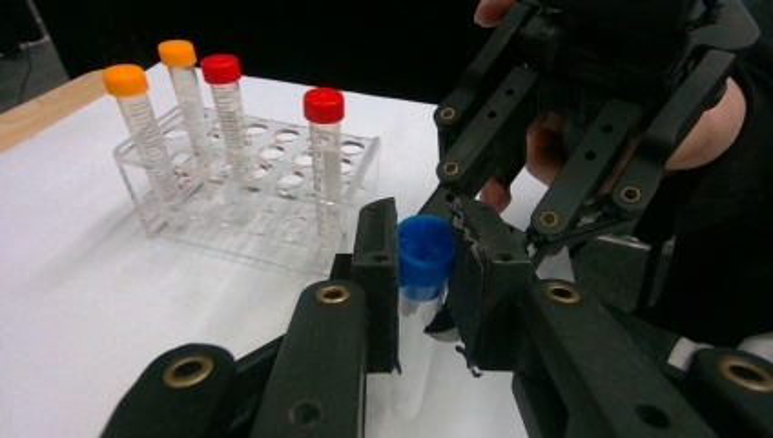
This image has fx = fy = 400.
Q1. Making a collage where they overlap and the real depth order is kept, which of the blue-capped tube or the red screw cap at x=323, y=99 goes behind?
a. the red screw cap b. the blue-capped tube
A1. a

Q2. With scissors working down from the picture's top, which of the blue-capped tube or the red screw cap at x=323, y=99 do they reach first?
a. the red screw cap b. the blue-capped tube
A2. a

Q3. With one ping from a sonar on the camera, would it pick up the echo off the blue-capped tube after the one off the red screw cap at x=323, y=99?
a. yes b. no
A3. b

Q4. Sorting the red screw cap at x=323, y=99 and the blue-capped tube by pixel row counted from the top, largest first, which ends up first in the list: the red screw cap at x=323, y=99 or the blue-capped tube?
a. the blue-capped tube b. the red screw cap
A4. a

